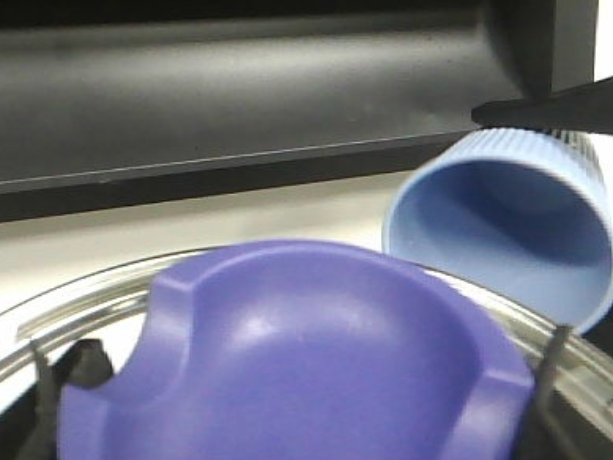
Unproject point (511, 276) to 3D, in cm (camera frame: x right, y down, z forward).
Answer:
(8.5, 1.9, 32.5)

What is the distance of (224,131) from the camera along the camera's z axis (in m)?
0.46

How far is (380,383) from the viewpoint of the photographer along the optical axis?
11.4 centimetres

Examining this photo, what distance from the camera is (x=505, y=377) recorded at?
0.351 ft

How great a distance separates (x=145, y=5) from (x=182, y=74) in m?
0.04

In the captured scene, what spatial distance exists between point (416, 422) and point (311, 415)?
1.5 centimetres

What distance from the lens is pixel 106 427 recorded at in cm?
10.0

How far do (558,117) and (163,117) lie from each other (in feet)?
0.77

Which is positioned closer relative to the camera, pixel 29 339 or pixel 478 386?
pixel 478 386

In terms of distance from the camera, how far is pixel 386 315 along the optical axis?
0.12 metres

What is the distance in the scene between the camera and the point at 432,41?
512mm

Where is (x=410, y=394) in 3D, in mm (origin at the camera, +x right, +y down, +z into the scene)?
(15, 23, 112)

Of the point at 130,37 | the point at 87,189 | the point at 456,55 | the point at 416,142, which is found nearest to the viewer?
the point at 87,189

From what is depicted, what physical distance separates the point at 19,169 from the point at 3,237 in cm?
7.5

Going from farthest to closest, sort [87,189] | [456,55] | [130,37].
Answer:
[456,55]
[130,37]
[87,189]

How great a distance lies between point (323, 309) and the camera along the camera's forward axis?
0.12 meters

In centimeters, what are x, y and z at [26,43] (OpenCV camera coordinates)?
(-15.6, -10.4, 42.7)

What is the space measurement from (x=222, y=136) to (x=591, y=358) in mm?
274

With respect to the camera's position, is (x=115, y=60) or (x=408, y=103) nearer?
(x=115, y=60)

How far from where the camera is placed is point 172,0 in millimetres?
452

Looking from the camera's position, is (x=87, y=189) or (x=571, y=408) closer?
(x=571, y=408)

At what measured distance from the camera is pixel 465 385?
0.357 ft

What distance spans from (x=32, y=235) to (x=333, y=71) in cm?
21.3
